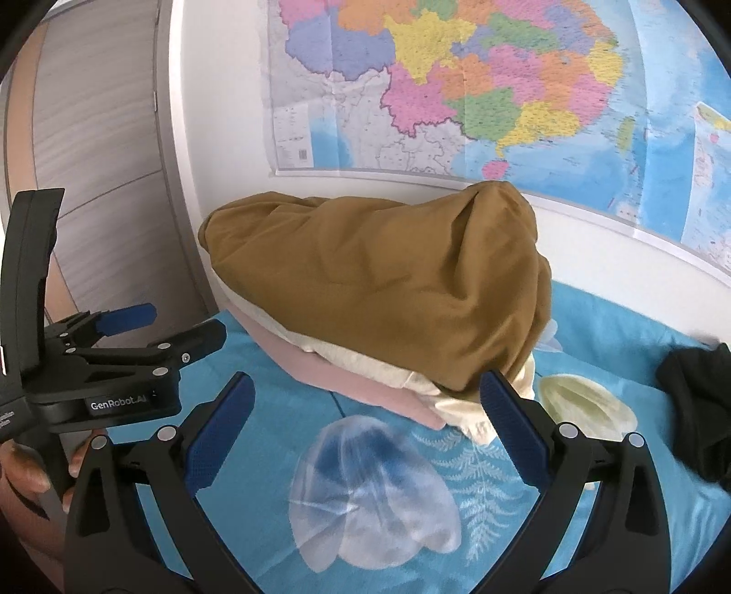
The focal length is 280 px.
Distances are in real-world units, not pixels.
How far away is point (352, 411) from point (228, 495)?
0.125 meters

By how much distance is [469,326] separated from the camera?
0.523 ft

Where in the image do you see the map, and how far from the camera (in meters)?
(456, 81), 0.286 meters

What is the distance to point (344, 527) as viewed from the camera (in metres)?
0.139

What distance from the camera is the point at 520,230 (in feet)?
0.626

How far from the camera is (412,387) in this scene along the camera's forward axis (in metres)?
0.192

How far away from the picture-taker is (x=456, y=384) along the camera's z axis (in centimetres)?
15.9

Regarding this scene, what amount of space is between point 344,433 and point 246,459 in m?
0.082

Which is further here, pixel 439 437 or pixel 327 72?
pixel 327 72

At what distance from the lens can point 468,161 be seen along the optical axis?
1.110 feet

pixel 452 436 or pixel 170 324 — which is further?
pixel 170 324

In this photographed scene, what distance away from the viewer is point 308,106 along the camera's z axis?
1.511 feet

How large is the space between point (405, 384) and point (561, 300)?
245mm

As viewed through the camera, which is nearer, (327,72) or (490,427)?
(490,427)

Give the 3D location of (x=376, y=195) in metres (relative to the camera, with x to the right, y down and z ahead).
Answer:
(0.017, -0.172, 0.466)

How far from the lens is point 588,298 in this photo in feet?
0.877

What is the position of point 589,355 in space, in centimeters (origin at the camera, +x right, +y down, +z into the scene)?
(29.1, 7.8, 27.8)

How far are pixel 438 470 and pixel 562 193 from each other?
307mm

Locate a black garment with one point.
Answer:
[699,406]

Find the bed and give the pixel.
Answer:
(617, 320)
